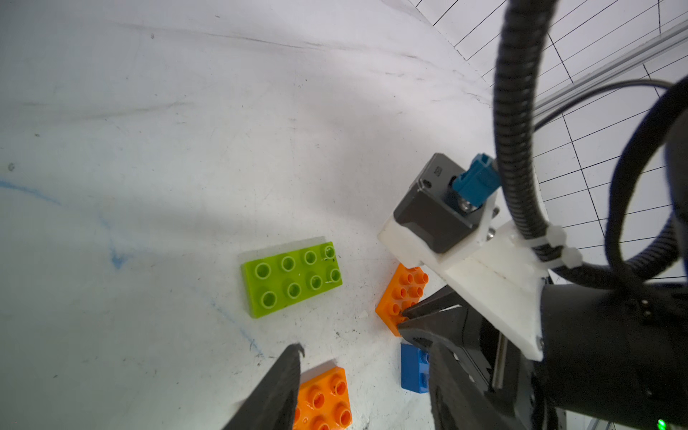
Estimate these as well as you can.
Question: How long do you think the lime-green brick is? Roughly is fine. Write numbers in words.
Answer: Six centimetres

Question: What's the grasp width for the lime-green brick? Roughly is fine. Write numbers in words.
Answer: Three centimetres

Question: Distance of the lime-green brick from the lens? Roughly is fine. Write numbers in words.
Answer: Sixteen centimetres

